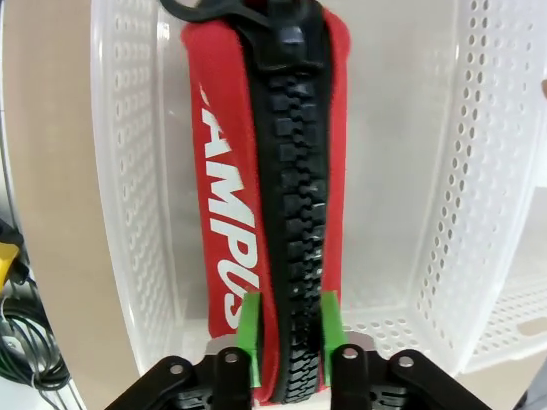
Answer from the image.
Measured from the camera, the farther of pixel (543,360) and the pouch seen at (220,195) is pixel (543,360).
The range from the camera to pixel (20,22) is 6.2 inches.
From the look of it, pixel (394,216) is 9.6 inches from the camera.
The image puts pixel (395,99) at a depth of 8.3 inches.
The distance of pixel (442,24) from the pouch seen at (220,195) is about 7.0 inches.
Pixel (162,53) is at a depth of 7.2 inches.
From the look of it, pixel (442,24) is 7.7 inches from the camera.
